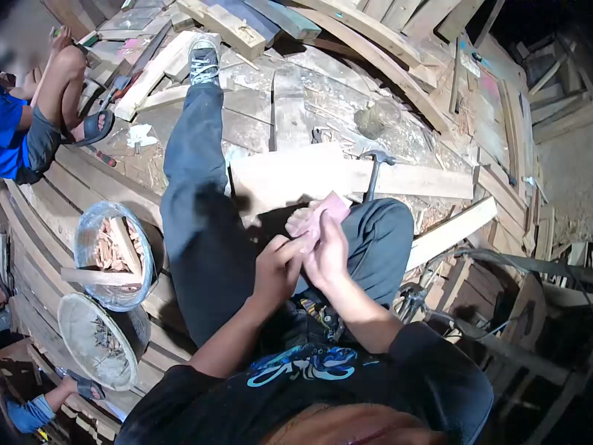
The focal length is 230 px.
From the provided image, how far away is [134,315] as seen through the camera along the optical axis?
0.460 m

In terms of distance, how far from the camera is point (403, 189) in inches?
29.28

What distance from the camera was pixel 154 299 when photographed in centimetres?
53.9

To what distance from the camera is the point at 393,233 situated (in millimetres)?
456

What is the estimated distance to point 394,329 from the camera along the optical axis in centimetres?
35.4

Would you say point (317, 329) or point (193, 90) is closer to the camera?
point (317, 329)

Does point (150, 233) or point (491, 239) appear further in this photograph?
point (491, 239)

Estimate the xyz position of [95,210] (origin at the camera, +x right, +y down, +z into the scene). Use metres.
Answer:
(-0.439, -0.024, 0.351)

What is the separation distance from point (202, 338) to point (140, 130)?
719 millimetres

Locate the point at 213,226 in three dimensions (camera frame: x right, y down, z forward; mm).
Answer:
(-140, 8, 369)

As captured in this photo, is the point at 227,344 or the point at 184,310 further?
the point at 184,310

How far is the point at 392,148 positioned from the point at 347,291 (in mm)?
622

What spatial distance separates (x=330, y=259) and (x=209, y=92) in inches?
21.50

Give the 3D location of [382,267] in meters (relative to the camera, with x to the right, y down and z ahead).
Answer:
(0.186, 0.097, 0.459)

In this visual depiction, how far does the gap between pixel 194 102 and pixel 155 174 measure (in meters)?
0.298

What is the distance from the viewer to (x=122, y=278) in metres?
0.389

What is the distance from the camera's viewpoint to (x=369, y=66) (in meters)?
0.735

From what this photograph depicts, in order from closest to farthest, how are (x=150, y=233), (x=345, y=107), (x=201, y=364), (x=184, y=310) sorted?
(x=201, y=364) → (x=184, y=310) → (x=150, y=233) → (x=345, y=107)

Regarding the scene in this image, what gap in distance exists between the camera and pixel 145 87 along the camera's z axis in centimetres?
59.2

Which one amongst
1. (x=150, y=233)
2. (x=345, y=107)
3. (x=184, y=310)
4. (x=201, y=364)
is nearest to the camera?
(x=201, y=364)

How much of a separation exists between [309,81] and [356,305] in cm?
75.5

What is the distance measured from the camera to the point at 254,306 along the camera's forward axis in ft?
1.128

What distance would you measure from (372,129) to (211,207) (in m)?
0.611
